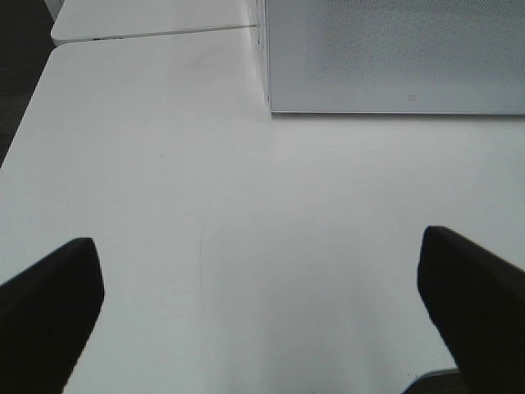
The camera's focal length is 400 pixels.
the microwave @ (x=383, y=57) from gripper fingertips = 12.5 inches
